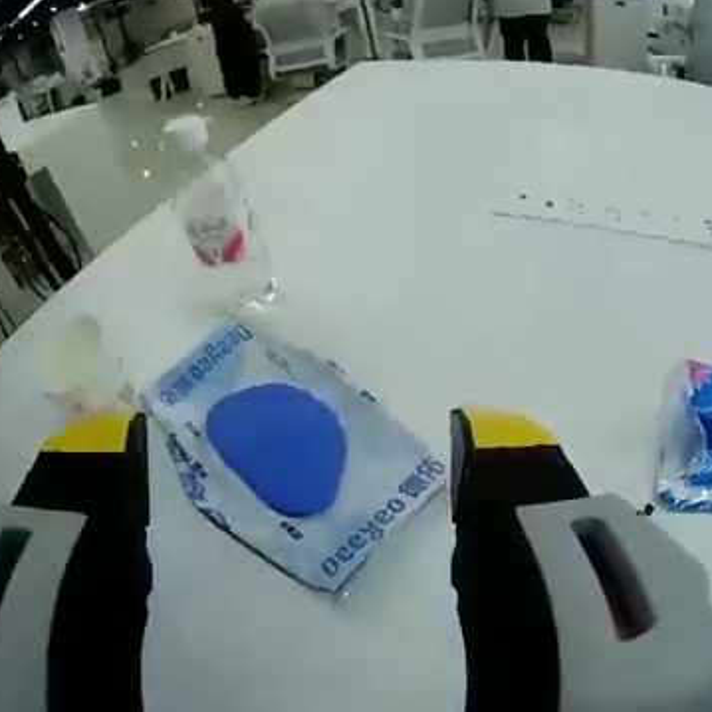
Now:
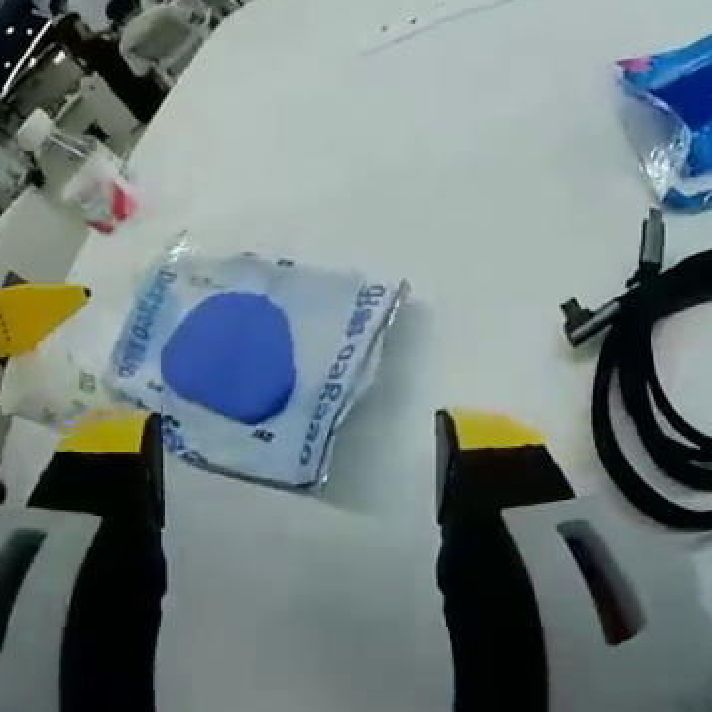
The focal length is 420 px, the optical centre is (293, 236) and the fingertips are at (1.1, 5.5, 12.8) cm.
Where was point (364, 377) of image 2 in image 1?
[403, 531]
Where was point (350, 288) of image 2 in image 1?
[415, 452]
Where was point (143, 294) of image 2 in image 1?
[215, 340]
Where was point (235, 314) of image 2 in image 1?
[300, 412]
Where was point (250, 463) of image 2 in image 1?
[272, 546]
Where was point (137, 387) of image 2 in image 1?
[174, 421]
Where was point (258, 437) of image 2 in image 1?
[286, 529]
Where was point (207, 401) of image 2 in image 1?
[243, 472]
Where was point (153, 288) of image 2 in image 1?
[226, 338]
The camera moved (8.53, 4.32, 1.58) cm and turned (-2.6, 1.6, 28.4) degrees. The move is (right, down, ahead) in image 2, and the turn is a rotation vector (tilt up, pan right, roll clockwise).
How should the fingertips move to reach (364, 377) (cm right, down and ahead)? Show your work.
Same point in image 1: (403, 531)
Lens distortion: too large to triangulate
Estimated depth ≈ 16.8 cm
Right of the camera ≈ 3.0 cm
Down from the camera ≈ 5.9 cm
Offset = (right, down, depth) - fingertips = (3.0, 5.9, 16.8) - (1.1, 5.5, 12.8) = (1.9, 0.4, 4.0) cm
Between the fingers? no
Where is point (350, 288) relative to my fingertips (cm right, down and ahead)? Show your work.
Same point in image 1: (415, 452)
Lens distortion: too large to triangulate
Estimated depth ≈ 20.5 cm
Right of the camera = (x - centre x) * depth / focal length = (350 - 293) * 20.5 / 420 = 2.8 cm
Down from the camera = (y - centre y) * depth / focal length = (288 - 236) * 20.5 / 420 = 2.5 cm
Offset = (right, down, depth) - fingertips = (2.8, 2.5, 20.5) - (1.1, 5.5, 12.8) = (1.7, -3.0, 7.7) cm
Between the fingers? no
